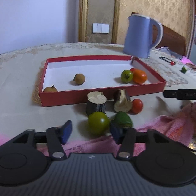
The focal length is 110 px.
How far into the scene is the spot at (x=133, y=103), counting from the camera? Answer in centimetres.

20.4 centimetres

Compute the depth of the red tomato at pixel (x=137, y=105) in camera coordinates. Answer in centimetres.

20.1 centimetres

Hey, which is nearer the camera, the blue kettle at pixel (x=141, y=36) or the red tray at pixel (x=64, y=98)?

the red tray

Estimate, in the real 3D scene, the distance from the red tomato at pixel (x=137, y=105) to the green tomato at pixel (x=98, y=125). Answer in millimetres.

94 millimetres

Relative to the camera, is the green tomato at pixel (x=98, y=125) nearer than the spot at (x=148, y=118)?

yes

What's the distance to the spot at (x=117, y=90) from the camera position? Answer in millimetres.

218 millimetres

